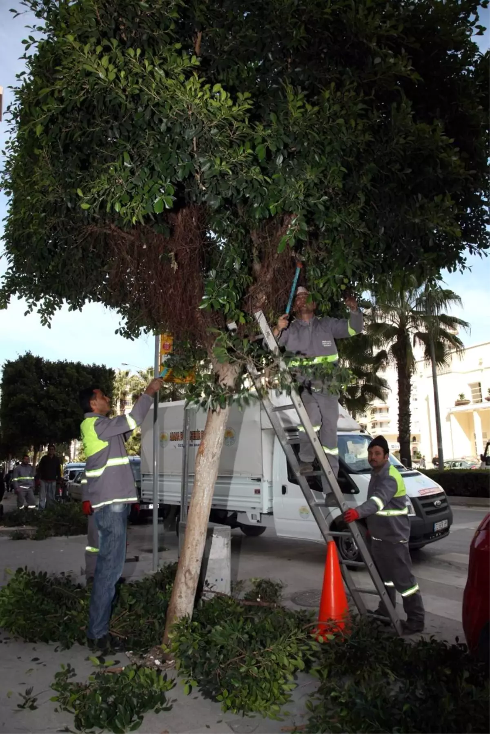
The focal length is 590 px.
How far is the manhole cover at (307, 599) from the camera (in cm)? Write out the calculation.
Edge pixels: (290, 596), (320, 600)
Real span ≈ 35.0 cm
Span in the image = √((320 − 290)² + (600 − 596)²) = 30 px
Distance = focal length × real span ÷ span in the image = 590 × 35.0 ÷ 30 = 688.3 cm
